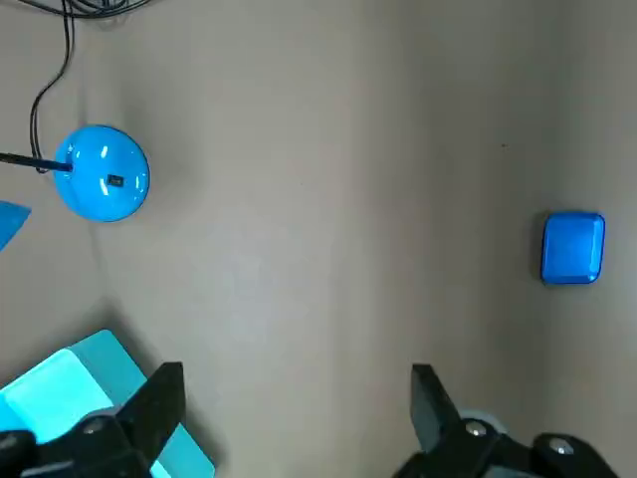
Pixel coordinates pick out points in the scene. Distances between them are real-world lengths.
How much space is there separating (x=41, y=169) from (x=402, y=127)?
0.55 meters

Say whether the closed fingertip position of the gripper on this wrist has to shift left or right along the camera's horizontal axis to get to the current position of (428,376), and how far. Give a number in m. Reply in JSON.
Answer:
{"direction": "right", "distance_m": 0.044}

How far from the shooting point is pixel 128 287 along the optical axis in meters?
0.60

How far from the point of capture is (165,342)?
0.62 meters

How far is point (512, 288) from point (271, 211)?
1.280ft

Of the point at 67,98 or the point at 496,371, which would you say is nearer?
the point at 67,98

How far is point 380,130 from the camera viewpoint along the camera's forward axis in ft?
1.85

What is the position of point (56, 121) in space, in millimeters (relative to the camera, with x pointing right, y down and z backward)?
(-392, -182, -568)

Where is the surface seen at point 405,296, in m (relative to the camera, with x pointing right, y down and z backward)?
(0.133, 0.080, -0.600)

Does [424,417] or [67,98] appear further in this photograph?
[67,98]

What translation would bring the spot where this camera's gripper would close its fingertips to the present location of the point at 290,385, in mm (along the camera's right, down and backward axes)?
(-40, 178, -469)

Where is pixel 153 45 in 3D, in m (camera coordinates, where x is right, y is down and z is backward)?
(-0.239, -0.286, -0.550)

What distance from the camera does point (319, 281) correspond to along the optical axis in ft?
1.96

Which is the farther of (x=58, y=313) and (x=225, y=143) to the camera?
(x=58, y=313)

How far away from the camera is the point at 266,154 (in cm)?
57.1

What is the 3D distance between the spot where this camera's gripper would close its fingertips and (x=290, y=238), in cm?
43.9

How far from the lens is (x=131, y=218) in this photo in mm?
589

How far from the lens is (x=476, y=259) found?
0.59 metres

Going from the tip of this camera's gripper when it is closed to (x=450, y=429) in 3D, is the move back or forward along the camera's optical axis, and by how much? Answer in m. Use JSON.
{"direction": "back", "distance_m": 0.056}

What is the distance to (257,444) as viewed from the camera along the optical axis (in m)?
0.64

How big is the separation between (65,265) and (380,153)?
0.52 meters

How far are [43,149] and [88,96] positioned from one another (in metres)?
0.11

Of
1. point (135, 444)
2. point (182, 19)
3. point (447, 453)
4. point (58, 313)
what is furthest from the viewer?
point (58, 313)

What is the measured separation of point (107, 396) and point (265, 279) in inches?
10.82

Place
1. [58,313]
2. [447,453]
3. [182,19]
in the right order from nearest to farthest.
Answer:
1. [447,453]
2. [182,19]
3. [58,313]

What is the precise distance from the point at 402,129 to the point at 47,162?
1.615 ft

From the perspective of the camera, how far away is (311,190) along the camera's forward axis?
0.58m
